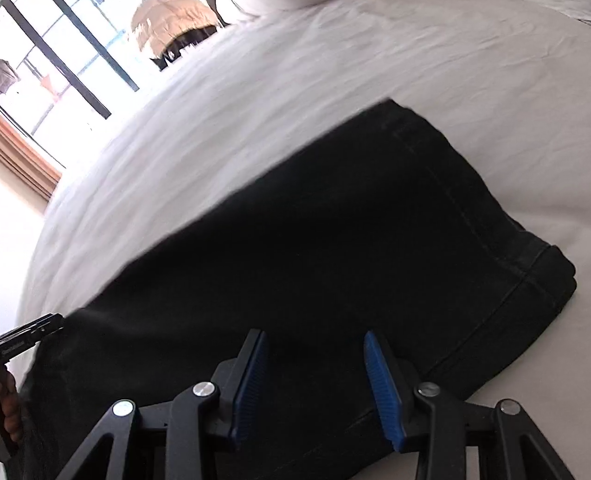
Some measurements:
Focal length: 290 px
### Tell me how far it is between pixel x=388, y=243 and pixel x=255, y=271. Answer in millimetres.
71 mm

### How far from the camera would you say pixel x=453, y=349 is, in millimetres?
96 mm

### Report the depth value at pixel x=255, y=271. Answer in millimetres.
155 mm

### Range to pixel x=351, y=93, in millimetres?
240 mm

